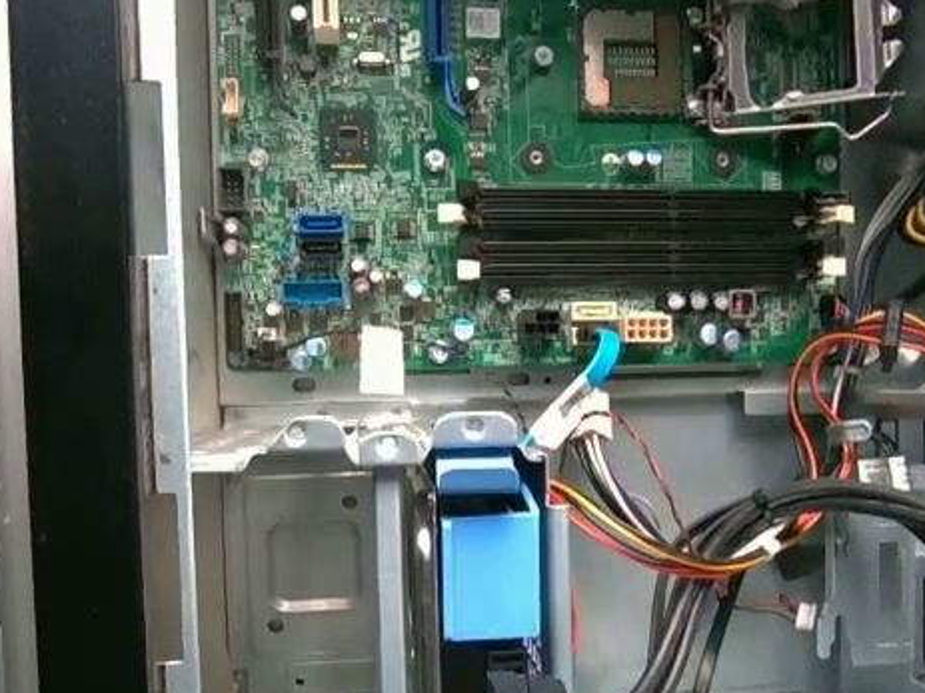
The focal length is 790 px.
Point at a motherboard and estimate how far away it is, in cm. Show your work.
Pixel: (474, 152)
Opposite edges: (216, 144), (838, 144)
Apparent size = 838 - 216 = 622 px
Actual size ≈ 24.9 cm
Depth = focal length × actual size / apparent size = 790 × 24.9 / 622 = 31.6 cm
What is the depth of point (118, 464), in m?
0.145
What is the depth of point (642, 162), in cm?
31.4
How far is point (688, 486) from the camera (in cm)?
34.0
